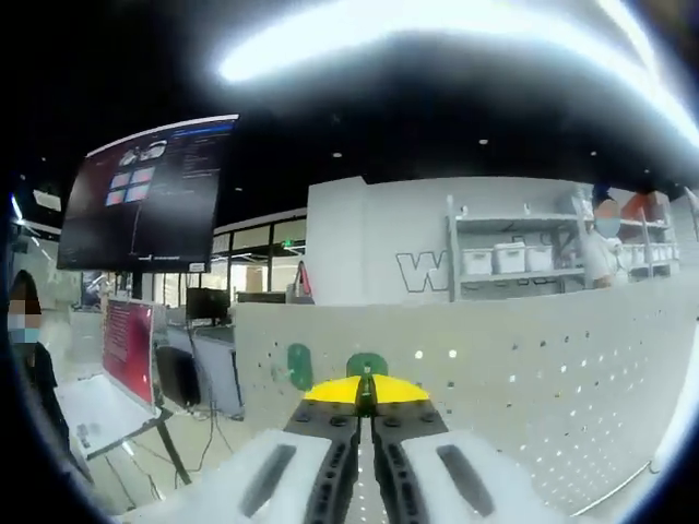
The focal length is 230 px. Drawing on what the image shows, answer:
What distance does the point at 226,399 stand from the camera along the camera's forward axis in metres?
1.608

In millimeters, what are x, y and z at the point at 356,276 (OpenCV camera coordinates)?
(-74, 97, 2615)

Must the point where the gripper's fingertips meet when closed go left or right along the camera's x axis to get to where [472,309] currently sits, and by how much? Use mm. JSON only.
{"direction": "right", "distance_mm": 69}

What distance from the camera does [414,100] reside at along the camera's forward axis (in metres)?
1.629

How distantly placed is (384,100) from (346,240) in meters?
1.620

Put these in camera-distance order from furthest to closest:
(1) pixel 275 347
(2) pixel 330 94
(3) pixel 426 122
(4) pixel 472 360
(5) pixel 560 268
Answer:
(5) pixel 560 268, (3) pixel 426 122, (2) pixel 330 94, (1) pixel 275 347, (4) pixel 472 360

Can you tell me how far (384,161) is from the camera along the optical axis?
8.274 ft

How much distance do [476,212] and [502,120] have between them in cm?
117.0

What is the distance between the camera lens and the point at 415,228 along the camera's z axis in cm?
268.5

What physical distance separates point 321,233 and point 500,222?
2.052 meters

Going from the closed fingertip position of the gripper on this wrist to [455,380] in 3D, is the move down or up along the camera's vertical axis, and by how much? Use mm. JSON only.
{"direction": "down", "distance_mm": 31}

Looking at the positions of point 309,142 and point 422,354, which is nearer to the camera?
point 422,354

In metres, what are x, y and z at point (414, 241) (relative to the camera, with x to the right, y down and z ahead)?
(0.604, -0.311, 2.666)

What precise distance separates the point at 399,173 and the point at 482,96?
1.484 meters

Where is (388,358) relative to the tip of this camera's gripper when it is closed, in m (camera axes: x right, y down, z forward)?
(0.008, 0.015, 0.041)

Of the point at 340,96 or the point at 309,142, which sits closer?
the point at 340,96

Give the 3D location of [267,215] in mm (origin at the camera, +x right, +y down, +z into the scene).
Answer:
(-1746, -956, 3866)

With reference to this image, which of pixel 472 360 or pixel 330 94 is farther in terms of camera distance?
pixel 330 94

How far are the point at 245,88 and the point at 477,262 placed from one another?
263.7cm

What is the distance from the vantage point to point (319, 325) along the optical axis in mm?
188

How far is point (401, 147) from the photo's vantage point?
2.283 metres

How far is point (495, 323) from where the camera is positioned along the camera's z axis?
5.87 inches

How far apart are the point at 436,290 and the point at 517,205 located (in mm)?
1507

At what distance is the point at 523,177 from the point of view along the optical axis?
2356 mm

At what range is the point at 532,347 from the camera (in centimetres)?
13.7

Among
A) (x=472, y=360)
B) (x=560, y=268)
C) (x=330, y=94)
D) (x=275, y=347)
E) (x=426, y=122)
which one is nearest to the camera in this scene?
(x=472, y=360)

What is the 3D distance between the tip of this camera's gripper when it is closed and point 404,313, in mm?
51
